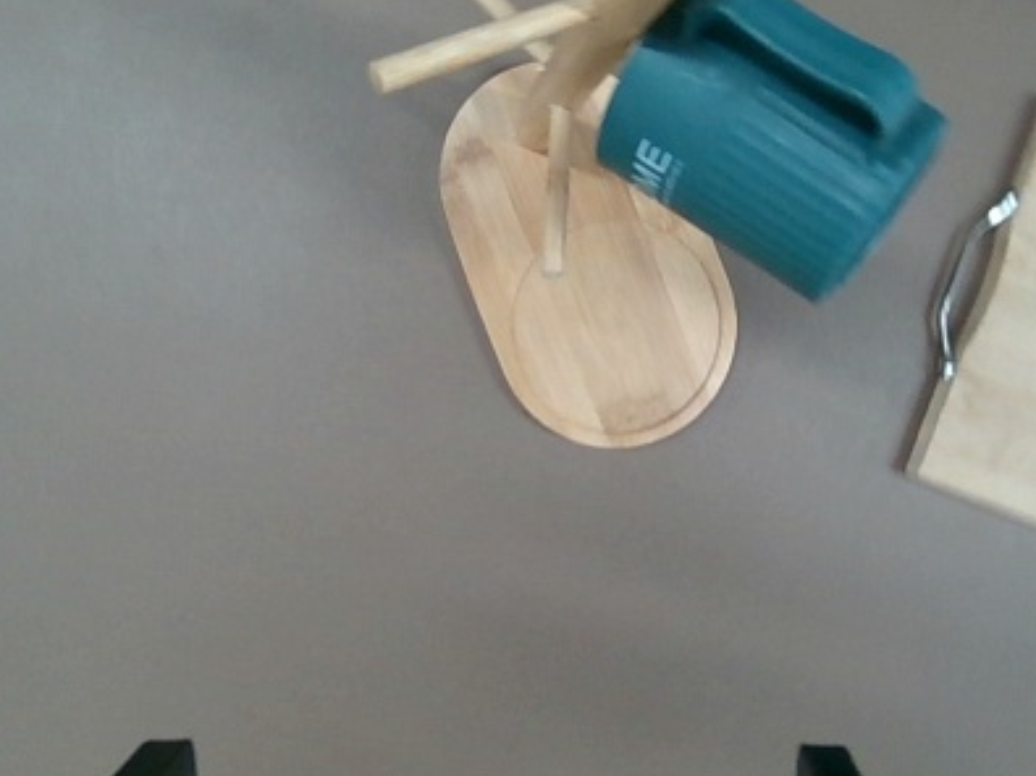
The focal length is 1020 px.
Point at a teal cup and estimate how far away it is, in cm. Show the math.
Position in the image: (780, 132)
Opposite edges: (640, 40), (898, 208)
Size in the image = sqrt((898 - 640)^2 + (208 - 40)^2) = 308 px
Physical size: about 10.0 cm
Distance from the camera = focal length * physical size / size in the image = 1020 * 10.0 / 308 = 33.1 cm
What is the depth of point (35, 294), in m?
0.535
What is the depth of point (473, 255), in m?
0.559
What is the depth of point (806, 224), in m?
0.333
